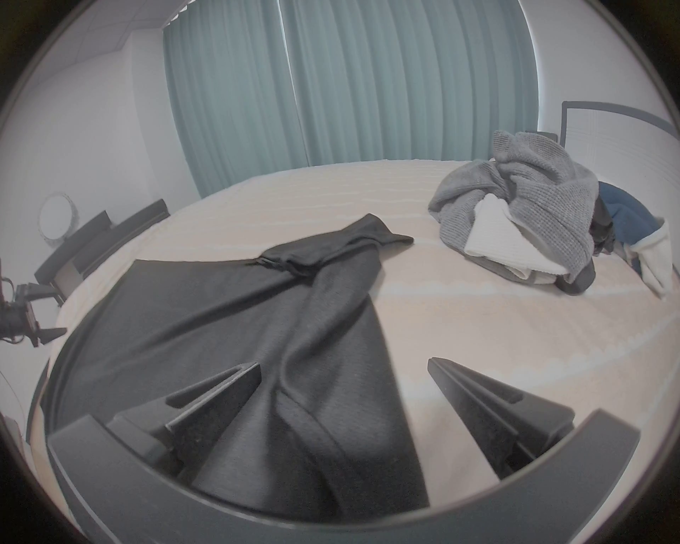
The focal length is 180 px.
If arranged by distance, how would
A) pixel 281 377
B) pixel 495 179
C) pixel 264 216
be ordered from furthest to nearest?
pixel 264 216, pixel 495 179, pixel 281 377

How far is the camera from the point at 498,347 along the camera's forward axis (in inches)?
3.60

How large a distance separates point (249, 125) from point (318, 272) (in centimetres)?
182.4

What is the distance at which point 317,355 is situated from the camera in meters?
0.106

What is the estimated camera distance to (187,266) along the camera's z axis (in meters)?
0.224

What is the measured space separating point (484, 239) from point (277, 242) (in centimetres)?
24.4

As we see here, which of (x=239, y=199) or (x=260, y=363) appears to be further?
(x=239, y=199)

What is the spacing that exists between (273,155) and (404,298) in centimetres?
169.3

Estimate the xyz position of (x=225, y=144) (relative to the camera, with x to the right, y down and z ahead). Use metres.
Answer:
(-1.118, -1.257, 1.397)

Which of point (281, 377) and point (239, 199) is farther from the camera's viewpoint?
point (239, 199)

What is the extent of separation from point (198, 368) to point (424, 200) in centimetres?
38.1

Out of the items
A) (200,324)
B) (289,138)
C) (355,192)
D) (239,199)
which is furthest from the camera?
(289,138)

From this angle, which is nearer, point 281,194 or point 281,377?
point 281,377

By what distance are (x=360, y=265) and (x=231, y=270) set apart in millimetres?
151

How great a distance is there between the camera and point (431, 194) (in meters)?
0.330

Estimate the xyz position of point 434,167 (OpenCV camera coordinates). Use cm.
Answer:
(36.6, -40.7, 60.6)

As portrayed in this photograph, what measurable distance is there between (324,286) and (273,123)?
5.478ft

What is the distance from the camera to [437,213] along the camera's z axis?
242 millimetres

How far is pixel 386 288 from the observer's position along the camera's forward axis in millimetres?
149

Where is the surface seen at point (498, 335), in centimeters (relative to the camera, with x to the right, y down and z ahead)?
(10.9, 4.3, 9.8)

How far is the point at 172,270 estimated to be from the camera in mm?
224

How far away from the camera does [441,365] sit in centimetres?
7.9

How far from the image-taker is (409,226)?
0.230 m
